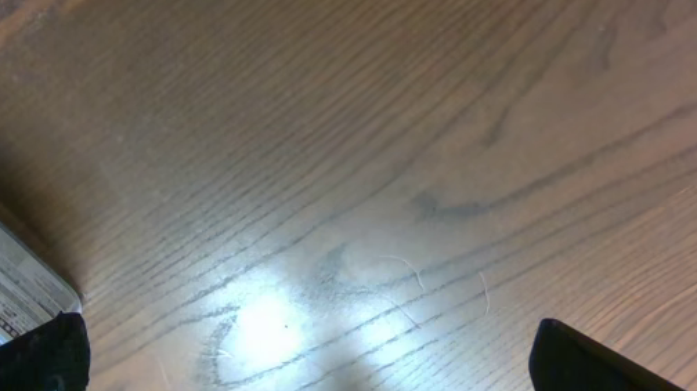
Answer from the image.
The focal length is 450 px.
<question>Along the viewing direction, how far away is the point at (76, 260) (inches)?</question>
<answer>9.2 inches</answer>
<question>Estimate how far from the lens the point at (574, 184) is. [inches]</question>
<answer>10.8 inches</answer>
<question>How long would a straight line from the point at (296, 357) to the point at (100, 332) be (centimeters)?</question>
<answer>11.7 centimeters</answer>
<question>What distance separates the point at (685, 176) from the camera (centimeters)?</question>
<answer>28.7 centimeters</answer>
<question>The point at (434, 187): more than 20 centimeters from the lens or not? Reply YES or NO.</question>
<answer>YES</answer>
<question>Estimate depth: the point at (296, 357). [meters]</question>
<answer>0.276 meters</answer>
